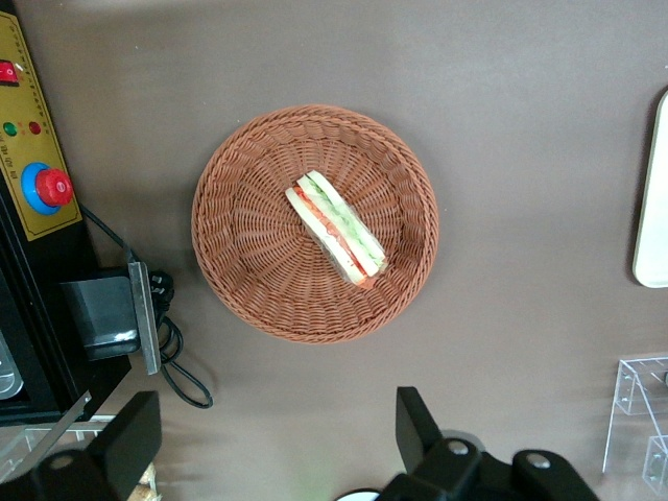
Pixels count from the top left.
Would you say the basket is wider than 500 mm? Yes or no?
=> no
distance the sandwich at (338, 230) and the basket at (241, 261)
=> 163 mm
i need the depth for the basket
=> 533 mm
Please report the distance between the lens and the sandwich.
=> 437 mm
